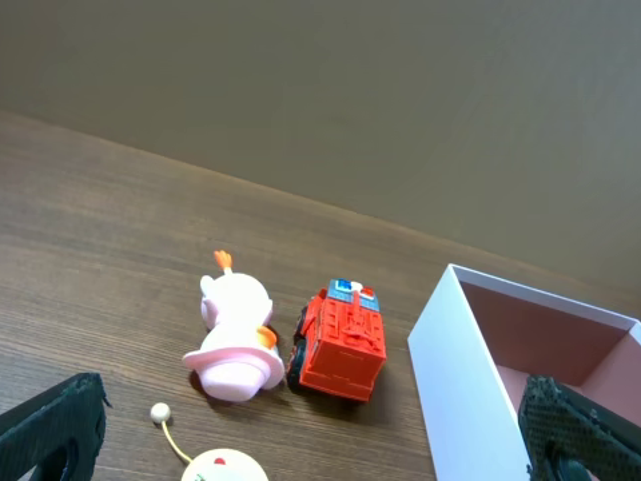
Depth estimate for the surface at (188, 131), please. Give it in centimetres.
58.2 centimetres.
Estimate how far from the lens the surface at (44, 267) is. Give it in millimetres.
347 millimetres.
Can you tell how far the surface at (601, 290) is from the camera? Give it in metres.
0.675 metres.
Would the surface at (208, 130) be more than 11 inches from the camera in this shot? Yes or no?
Yes.
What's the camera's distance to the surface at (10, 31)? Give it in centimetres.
52.2 centimetres.
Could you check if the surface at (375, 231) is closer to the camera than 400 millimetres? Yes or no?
No.
